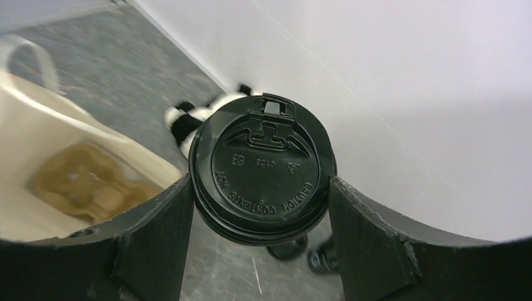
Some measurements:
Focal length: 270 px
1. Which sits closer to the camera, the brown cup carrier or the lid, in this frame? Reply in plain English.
The closer one is the lid.
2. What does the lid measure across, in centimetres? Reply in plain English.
It measures about 7.7 centimeters.
